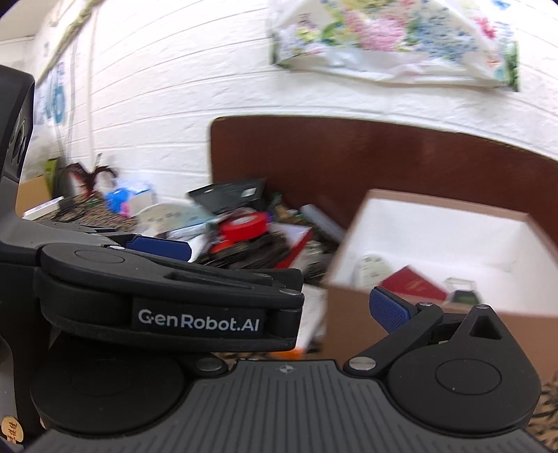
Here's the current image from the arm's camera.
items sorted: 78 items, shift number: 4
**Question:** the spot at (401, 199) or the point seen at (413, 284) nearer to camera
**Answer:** The point seen at (413, 284).

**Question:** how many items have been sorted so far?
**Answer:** 78 items have been sorted so far.

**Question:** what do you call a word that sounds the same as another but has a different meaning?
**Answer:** it's called a homophone, like 'pair' and 'pear'.

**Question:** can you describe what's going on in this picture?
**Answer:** a black gripper is in the foreground, in front of a cluttered surface with a pile of mixed items and an open box that's white inside. behind them there's a dark brown panel and a white brick wall with a floral sheet hanging on it.

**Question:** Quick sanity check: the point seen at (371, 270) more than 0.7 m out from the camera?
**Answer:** No.

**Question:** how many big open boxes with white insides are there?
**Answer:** just one

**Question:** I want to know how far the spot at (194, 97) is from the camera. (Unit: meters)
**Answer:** About 0.533 m.

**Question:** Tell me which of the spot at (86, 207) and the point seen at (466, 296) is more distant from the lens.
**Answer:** The spot at (86, 207).

